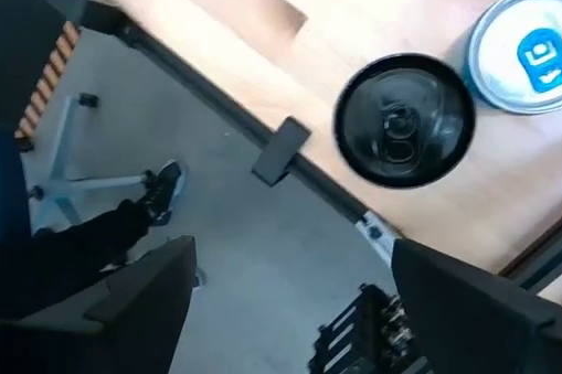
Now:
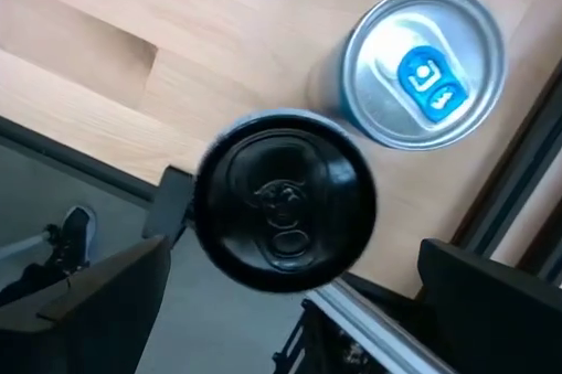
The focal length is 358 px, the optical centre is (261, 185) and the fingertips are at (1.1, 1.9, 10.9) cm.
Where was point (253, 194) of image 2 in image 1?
[382, 109]
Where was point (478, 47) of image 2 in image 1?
out of view
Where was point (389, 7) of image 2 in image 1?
out of view
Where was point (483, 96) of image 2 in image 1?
out of view
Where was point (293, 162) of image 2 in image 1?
[415, 95]
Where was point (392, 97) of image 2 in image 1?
[508, 68]
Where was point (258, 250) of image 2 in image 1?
[373, 151]
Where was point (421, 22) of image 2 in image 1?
[547, 9]
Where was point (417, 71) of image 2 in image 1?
[535, 48]
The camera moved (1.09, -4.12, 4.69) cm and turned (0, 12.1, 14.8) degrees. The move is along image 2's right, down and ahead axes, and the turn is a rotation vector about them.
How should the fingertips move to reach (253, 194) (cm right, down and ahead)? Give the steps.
Match in image 1: (382, 109)
Lens distortion: small
With the camera's turn undone = (382, 109) rotated by (0, -12.1, -14.8) degrees = (281, 94)
Shift in y = 94 - 194 = -100 px
Pixels from centre = 94 - 185 = -91 px
Depth = (focal length * move down - pixels from centre * move ahead) / shift = (358 * (-4.12) - (-91) * 4.69) / (-100) = (-1474.96 - (-426.79)) / (-100) = -1048.17 / (-100) = 10.5 cm
Right of the camera = (x - centre x) * depth / focal length = (253 - 261) * 10.5 / 358 = -0.2 cm
Down from the camera = (y - centre y) * depth / focal length = (194 - 185) * 10.5 / 358 = 0.3 cm
From the fingertips = (right, down, depth) - fingertips = (-0.2, 0.3, 10.5) - (1.1, 1.9, 10.9) = (-1.3, -1.6, -0.4) cm
Between the fingers? maybe
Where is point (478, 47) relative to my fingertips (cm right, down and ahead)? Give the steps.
Match in image 1: out of view, so can't triangulate
Depth ≈ 11.4 cm
Right of the camera = (x - centre x) * depth / focal length = (478 - 261) * 11.4 / 358 = 6.9 cm
Down from the camera = (y - centre y) * depth / focal length = (47 - 185) * 11.4 / 358 = -4.4 cm
From the fingertips = (right, down, depth) - fingertips = (6.9, -4.4, 11.4) - (1.1, 1.9, 10.9) = (5.8, -6.3, 0.5) cm
Between the fingers? no
